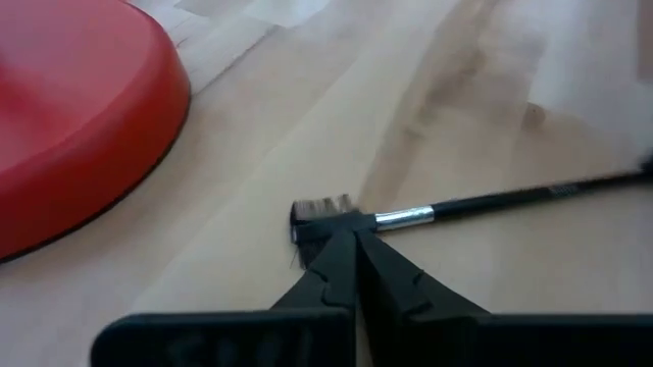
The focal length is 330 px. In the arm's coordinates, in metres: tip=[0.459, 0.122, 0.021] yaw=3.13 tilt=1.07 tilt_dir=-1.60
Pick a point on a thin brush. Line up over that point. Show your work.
Thin brush: pixel (480, 202)
Where the gripper would land: (359, 250)
Offset right in the picture ≈ 0.045 m
Offset up in the picture ≈ 0.017 m
Picture right, in the arm's axes = (cos(yaw), sin(yaw)) = (cos(3.13), sin(3.13)) = (-1.000, 0.012)
Picture up, in the arm's axes = (-sin(yaw), cos(yaw)) = (-0.012, -1.000)
Move = offset right × picture right + offset up × picture up = 0.045 × (-1.000, 0.012) + 0.017 × (-0.012, -1.000) = (-0.045, -0.016) m
Goal = tip + move = (0.459, 0.122) + (-0.045, -0.016) = (0.414, 0.106) m
Distance to move = √((-0.045)² + (-0.016)²) = 0.048 m
Already lined up (within 0.02 m)? 0.048 ≥ 0.02, so no
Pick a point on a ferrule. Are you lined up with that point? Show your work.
Ferrule: pixel (405, 217)
Where the gripper would land: (359, 250)
Offset right in the picture ≈ 0.016 m
Offset up in the picture ≈ 0.010 m
Picture right, in the arm's axes = (cos(yaw), sin(yaw)) = (cos(3.13), sin(3.13)) = (-1.000, 0.012)
Picture up, in the arm's axes = (-sin(yaw), cos(yaw)) = (-0.012, -1.000)
Move = offset right × picture right + offset up × picture up = 0.016 × (-1.000, 0.012) + 0.010 × (-0.012, -1.000) = (-0.016, -0.010) m
Goal = tip + move = (0.459, 0.122) + (-0.016, -0.010) = (0.443, 0.112) m
Distance to move = √((-0.016)² + (-0.010)²) = 0.019 m
Lined up (within 0.02 m)? 0.019 < 0.02, so yes
